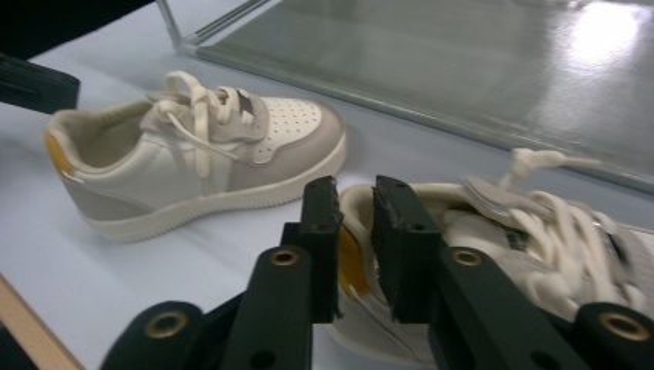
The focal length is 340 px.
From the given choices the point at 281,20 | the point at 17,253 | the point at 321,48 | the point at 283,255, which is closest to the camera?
the point at 283,255

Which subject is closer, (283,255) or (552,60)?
(283,255)

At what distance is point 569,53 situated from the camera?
0.918 feet

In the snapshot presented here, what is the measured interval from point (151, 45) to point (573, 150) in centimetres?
40.4

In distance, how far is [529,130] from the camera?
227 mm

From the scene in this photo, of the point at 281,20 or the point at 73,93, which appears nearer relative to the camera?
the point at 73,93

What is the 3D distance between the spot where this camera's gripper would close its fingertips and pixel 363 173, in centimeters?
10.8

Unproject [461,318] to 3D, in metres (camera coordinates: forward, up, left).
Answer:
(0.058, -0.023, -0.024)

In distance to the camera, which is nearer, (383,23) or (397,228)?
(397,228)

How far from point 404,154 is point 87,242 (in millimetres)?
208

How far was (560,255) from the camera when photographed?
9.4cm

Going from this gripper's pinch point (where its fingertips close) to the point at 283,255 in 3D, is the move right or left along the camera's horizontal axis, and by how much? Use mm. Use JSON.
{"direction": "left", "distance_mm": 18}

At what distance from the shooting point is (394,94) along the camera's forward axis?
26.5 cm

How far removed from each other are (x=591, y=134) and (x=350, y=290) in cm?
21.6

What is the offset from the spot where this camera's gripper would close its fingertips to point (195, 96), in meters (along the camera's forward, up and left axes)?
(0.051, 0.050, 0.073)

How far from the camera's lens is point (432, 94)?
10.25 inches

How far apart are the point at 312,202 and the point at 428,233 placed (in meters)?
0.031

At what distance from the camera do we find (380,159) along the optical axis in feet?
0.739

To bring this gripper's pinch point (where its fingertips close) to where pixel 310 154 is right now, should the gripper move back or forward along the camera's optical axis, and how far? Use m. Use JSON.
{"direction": "forward", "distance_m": 0.081}

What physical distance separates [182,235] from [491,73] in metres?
0.261

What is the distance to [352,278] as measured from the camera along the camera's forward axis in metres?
0.097

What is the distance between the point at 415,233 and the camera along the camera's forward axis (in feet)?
0.240

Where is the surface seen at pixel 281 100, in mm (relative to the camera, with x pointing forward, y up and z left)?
(212, 53, 28)

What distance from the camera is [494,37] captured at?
30.6cm

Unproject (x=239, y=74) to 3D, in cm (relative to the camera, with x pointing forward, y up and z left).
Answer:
(31.0, 10.2, 8.0)

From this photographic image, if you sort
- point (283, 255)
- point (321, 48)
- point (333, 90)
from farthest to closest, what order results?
point (321, 48) > point (333, 90) > point (283, 255)

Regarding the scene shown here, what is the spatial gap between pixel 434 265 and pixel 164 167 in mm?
141
